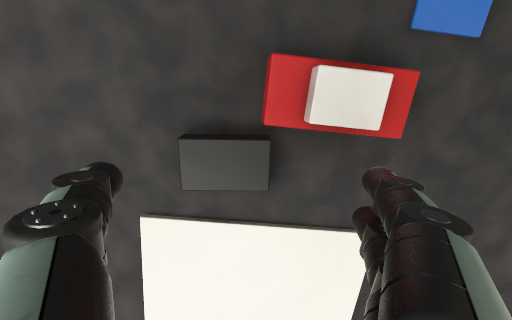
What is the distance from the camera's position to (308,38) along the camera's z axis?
21.2cm

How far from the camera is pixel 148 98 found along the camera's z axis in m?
0.22

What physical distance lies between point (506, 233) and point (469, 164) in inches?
4.74

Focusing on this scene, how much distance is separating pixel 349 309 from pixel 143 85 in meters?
0.37

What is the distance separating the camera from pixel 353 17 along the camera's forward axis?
0.21 metres

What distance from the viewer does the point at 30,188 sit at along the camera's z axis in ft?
0.80

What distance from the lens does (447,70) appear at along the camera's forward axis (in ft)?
0.74

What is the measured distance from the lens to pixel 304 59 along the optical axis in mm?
185

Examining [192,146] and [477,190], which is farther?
[477,190]

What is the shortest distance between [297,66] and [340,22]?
0.07 m

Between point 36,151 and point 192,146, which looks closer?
point 192,146

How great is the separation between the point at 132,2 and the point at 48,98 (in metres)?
0.12

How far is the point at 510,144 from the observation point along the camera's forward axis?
25.0cm

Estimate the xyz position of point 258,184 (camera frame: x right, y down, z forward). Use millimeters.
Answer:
(3, 25, 226)

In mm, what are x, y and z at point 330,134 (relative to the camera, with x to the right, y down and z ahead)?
(80, -27, 239)

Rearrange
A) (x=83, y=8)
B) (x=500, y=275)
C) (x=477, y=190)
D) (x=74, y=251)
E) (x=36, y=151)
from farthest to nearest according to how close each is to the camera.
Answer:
(x=500, y=275), (x=477, y=190), (x=36, y=151), (x=83, y=8), (x=74, y=251)

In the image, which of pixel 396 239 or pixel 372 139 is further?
pixel 372 139

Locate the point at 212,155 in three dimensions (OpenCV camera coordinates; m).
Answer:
(-0.042, -0.004, 0.216)

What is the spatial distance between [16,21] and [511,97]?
0.49 metres

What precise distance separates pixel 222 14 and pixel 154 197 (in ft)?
0.66

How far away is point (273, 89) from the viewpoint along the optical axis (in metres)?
0.19

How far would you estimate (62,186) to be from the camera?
10.6 cm

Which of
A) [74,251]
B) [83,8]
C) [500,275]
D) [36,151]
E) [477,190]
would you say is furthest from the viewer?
[500,275]
